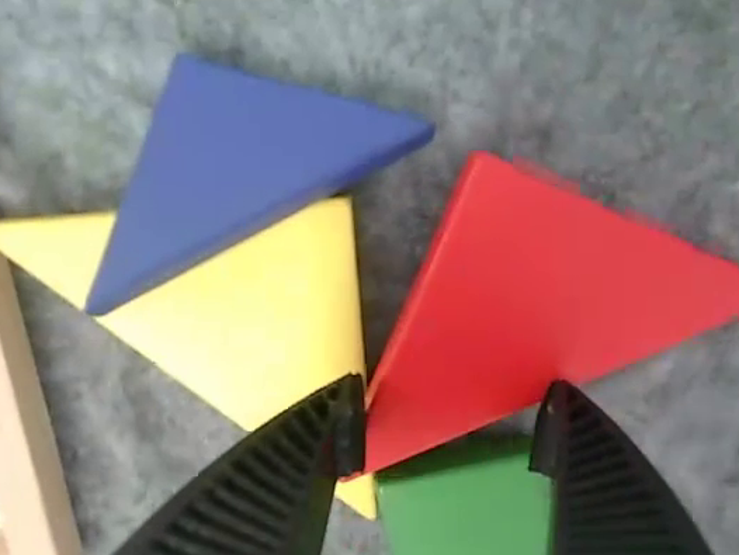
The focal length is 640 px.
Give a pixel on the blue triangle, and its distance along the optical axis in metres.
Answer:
(239,163), 0.115 metres

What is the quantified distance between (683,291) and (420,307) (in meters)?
0.049

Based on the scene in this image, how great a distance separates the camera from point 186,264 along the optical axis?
12.0 cm

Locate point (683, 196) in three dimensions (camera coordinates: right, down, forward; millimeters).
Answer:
(63, -16, 126)

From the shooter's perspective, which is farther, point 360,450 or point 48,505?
point 48,505

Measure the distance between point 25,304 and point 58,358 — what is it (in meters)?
0.013

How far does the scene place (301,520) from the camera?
0.091 metres

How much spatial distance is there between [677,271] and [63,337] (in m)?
0.125

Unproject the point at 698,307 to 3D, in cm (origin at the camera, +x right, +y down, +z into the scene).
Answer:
(6.2, 0.6, 11.8)

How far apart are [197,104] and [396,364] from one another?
0.060m

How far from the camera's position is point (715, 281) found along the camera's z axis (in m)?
0.117

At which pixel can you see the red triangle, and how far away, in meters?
(555, 312), 0.119 meters

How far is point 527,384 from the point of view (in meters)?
0.123

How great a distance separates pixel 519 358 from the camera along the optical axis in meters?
0.121

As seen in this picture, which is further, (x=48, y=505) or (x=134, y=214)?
(x=48, y=505)

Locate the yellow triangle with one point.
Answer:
(253, 318)

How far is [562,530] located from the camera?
86mm

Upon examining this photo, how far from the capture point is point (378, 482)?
0.135 meters

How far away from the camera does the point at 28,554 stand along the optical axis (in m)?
0.144

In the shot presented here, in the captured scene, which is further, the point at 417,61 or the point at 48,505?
the point at 48,505
